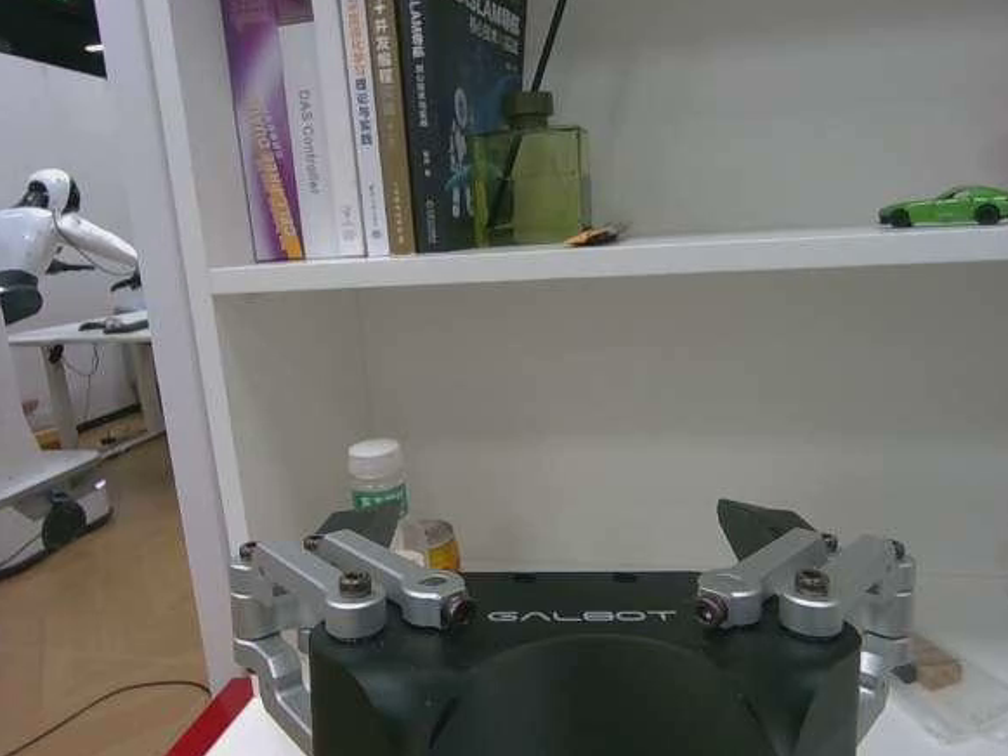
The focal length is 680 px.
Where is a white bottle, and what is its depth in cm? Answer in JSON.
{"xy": [377, 472], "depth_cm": 50.6}
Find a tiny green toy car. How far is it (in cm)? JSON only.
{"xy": [967, 203], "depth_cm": 42.4}
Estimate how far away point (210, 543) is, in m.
0.81
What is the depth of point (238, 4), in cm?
49.2
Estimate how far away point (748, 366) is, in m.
0.66
